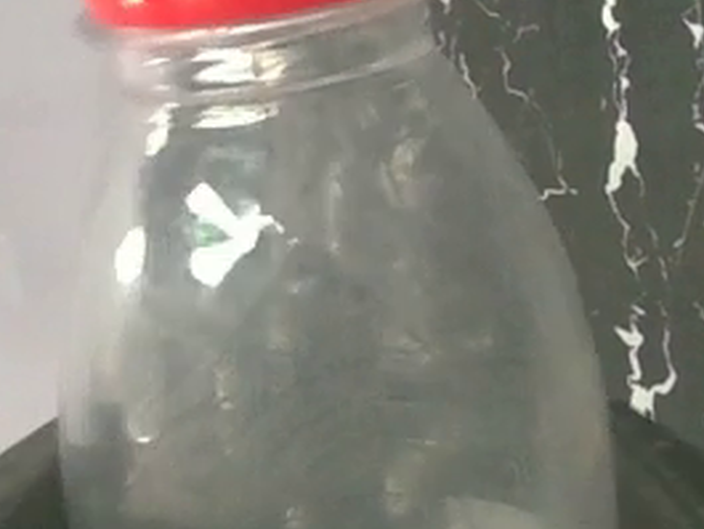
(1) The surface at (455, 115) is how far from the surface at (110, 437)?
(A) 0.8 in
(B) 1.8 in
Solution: (B) 1.8 in
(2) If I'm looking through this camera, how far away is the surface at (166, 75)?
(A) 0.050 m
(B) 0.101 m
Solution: (B) 0.101 m
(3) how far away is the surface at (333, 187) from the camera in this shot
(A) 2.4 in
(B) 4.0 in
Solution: (B) 4.0 in
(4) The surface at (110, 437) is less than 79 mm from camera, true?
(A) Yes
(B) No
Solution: (B) No
